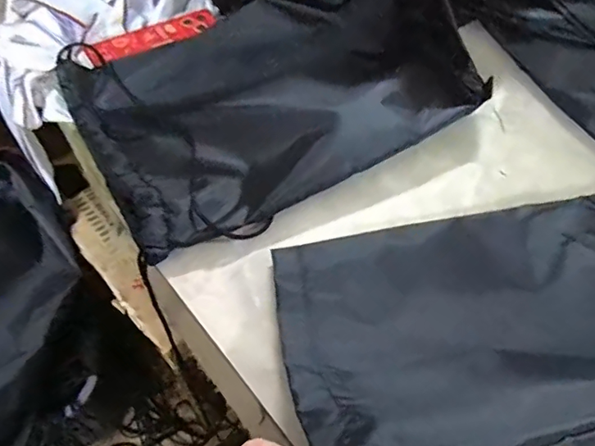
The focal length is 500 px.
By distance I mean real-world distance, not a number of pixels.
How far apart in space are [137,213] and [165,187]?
0.039m

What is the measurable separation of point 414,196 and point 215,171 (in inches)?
7.69

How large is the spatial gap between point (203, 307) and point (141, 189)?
5.05 inches

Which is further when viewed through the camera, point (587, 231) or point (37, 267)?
point (37, 267)

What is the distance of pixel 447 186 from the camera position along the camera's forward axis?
48.4 centimetres

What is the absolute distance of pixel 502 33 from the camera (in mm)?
632

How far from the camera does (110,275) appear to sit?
733 millimetres

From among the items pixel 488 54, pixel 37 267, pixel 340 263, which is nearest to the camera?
pixel 340 263

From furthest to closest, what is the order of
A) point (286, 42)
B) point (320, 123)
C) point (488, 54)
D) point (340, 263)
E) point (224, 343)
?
point (488, 54), point (286, 42), point (320, 123), point (340, 263), point (224, 343)

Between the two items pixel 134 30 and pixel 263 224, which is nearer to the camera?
pixel 263 224

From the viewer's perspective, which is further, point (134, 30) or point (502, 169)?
point (134, 30)

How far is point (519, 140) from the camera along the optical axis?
53.2 centimetres

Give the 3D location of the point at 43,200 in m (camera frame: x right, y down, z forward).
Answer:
(-0.380, -0.033, 0.781)

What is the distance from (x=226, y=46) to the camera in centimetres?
57.1

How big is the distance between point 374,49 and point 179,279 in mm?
326

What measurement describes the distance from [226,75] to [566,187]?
1.252 ft

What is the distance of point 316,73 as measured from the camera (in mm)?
556

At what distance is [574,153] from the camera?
1.707 feet

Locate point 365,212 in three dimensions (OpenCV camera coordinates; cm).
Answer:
(6.5, -1.0, 46.5)

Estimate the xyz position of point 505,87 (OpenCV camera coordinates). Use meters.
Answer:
(0.252, -0.164, 0.587)

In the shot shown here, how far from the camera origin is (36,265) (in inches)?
30.01

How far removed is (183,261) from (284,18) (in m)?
0.312

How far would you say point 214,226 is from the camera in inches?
17.46
